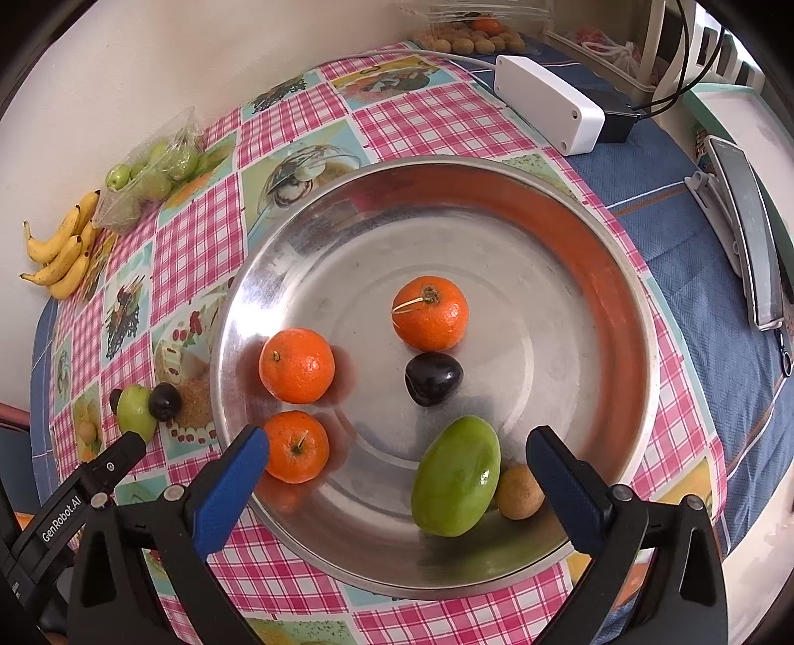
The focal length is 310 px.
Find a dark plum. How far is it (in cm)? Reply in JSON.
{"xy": [433, 372], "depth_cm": 13.2}
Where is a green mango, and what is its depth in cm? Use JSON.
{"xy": [457, 484], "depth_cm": 11.0}
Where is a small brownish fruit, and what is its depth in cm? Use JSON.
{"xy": [520, 492], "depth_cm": 11.2}
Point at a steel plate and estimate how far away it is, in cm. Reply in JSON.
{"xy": [626, 278], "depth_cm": 11.5}
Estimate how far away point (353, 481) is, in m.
0.148
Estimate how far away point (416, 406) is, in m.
0.153
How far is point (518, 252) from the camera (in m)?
0.160
